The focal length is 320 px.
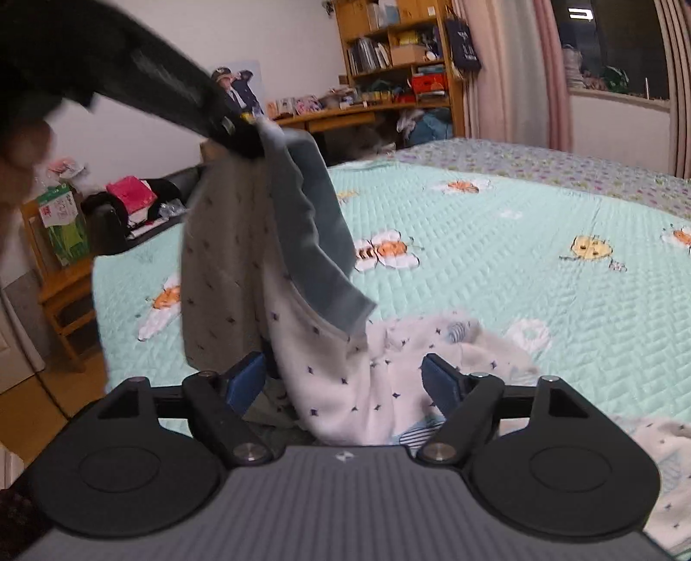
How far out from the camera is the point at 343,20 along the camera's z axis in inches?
81.62

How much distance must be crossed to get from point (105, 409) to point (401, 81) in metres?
2.673

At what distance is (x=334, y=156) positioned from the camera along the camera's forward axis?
6.816ft

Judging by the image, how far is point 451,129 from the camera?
2.074 m

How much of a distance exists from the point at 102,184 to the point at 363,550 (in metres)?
2.092

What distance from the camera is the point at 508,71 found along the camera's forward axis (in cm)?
171.8

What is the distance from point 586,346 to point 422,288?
0.209 meters

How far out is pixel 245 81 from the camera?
1796 mm

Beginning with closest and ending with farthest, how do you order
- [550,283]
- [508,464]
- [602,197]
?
1. [508,464]
2. [550,283]
3. [602,197]

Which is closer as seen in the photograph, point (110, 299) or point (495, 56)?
point (110, 299)

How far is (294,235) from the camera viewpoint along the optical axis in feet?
0.405

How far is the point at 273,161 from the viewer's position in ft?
0.365

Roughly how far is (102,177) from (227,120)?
1.988 metres

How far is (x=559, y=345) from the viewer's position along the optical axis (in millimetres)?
263

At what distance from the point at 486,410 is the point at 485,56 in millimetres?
2578

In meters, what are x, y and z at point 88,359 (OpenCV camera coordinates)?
(-1.269, 0.375, 1.170)

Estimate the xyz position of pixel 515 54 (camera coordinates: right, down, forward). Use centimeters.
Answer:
(118.5, -161.2, 161.6)

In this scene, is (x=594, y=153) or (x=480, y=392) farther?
(x=594, y=153)

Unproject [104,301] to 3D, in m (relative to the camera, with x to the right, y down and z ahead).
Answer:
(-0.456, 0.036, 0.482)

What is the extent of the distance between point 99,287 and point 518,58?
8.497ft

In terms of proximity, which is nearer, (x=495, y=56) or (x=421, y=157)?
(x=421, y=157)

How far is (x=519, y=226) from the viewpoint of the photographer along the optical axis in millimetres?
513

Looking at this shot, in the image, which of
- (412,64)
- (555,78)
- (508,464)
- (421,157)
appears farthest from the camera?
(412,64)
